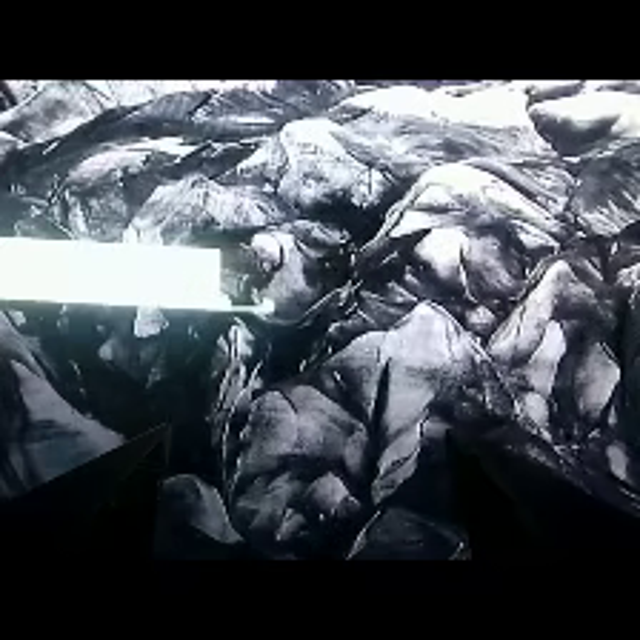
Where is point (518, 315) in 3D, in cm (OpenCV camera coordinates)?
(10.1, -0.7, 31.6)

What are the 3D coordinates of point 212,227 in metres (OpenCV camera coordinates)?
(-0.039, -0.047, 0.308)

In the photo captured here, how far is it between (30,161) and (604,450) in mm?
299

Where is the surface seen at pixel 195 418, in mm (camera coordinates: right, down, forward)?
(-50, 42, 332)

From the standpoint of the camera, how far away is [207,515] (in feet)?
1.13

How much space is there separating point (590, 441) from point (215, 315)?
19.0cm

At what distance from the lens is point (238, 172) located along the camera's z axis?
11.86 inches

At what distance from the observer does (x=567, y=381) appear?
0.33 m

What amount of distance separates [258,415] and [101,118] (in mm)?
152

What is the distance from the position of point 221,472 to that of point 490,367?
0.458ft

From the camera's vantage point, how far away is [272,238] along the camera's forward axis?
1.014 feet

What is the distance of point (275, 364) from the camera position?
325 mm

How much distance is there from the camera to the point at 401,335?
1.051 feet

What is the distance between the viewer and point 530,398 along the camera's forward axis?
0.33 meters

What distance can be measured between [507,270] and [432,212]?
4.3 cm

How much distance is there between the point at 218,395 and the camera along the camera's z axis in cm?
32.9

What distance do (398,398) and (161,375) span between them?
11.3cm

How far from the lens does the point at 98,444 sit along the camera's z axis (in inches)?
13.16
